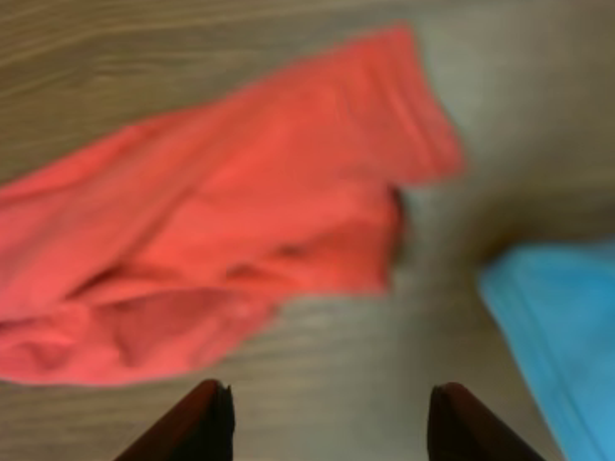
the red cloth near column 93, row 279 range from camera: 24.9 centimeters
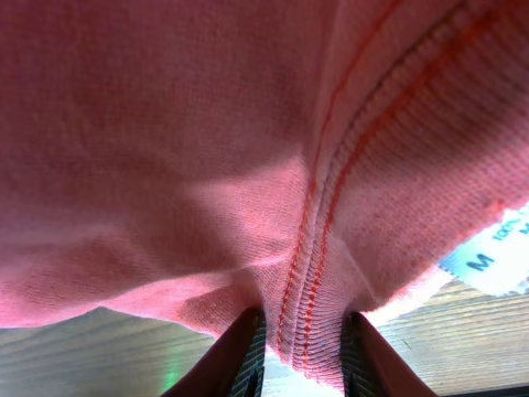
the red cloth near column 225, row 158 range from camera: 9.4 centimeters
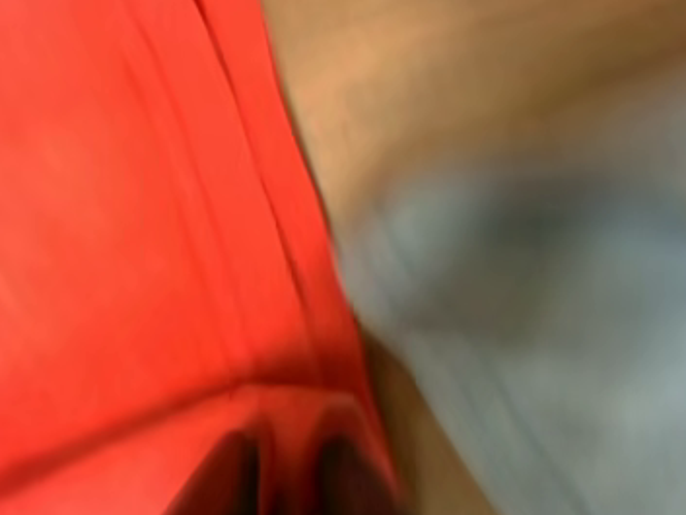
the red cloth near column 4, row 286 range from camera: 14.2 centimeters
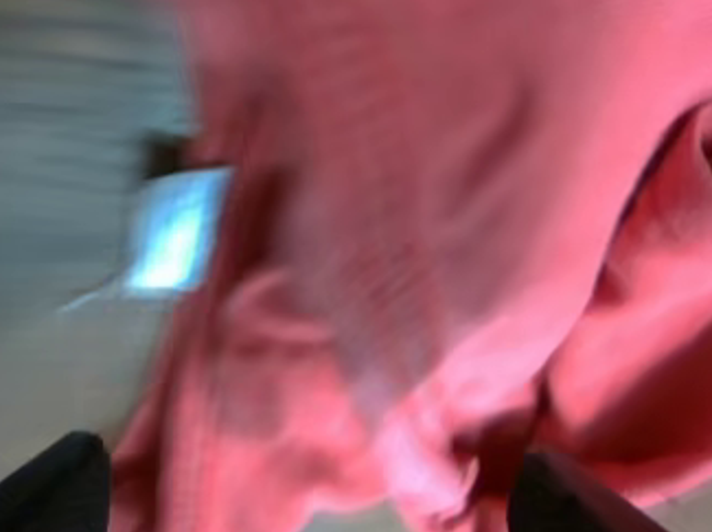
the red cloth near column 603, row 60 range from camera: 8.2 centimeters
